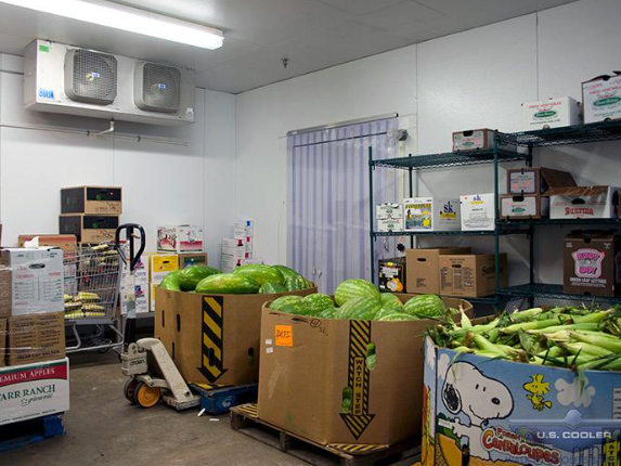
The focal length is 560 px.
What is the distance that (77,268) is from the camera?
510cm

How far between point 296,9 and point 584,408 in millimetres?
3803

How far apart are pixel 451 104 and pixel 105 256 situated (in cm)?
348

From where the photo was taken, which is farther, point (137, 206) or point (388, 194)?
point (137, 206)

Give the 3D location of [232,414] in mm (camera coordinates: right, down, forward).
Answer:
(-495, 1151, 3528)

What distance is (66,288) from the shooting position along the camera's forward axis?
16.5 feet

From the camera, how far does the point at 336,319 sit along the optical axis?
2.90 meters

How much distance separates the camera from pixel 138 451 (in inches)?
128

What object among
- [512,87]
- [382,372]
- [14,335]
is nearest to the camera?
[382,372]

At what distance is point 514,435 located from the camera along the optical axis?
1.85 metres

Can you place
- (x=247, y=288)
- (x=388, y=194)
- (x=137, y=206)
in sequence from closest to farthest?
(x=247, y=288) → (x=388, y=194) → (x=137, y=206)

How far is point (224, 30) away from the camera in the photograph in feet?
16.6

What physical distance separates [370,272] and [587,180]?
225cm

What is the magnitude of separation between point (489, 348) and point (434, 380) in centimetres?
25

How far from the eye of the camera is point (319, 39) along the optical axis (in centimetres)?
529

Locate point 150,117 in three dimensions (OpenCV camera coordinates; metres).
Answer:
(-1.74, -1.25, 6.02)

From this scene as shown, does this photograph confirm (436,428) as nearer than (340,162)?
Yes

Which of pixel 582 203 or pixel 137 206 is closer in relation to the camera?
pixel 582 203

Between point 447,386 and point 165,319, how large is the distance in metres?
2.69

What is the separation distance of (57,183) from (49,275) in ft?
9.40

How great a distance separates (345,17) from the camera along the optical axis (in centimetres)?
474

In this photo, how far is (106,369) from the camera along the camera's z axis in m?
5.14

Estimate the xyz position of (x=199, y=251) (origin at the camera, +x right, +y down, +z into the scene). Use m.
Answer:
(-1.32, 0.23, 6.65)
